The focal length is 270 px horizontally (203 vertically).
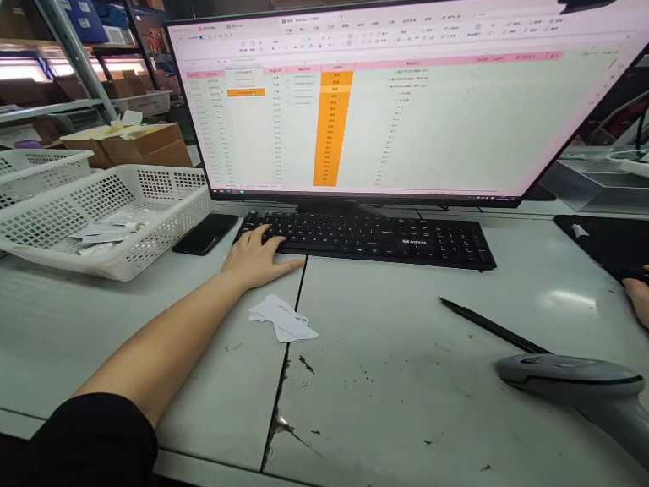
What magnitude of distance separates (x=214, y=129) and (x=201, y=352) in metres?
0.434

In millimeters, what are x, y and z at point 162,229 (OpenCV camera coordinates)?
(-287, -34, 427)

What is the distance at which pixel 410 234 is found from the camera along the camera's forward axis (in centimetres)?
52.9

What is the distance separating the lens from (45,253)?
29.8cm

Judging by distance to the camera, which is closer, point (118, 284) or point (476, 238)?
point (118, 284)

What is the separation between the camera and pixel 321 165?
0.460 metres

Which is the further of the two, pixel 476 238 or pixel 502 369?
pixel 476 238

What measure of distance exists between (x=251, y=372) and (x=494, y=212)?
67.8 centimetres

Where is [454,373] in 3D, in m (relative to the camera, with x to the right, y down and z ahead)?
(0.142, 0.195, 0.336)

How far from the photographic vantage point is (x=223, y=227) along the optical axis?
1.783 ft

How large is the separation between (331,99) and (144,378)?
48.4cm

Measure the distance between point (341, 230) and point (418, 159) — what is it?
19.3 centimetres

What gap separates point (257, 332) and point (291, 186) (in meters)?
0.331

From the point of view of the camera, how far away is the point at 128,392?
0.632 feet

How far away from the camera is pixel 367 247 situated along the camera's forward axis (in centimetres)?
49.7

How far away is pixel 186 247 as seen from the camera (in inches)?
18.98

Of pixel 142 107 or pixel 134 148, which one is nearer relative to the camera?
pixel 134 148

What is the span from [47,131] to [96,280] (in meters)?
1.018

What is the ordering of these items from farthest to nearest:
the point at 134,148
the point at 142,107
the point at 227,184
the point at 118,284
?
1. the point at 142,107
2. the point at 134,148
3. the point at 227,184
4. the point at 118,284

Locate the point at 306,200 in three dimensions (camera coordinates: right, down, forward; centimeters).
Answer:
(-4.2, -12.5, 59.3)

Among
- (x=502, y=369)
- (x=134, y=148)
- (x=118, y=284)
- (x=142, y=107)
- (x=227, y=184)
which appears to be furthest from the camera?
(x=142, y=107)

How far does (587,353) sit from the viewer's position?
0.369 m

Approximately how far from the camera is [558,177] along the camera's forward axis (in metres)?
0.776
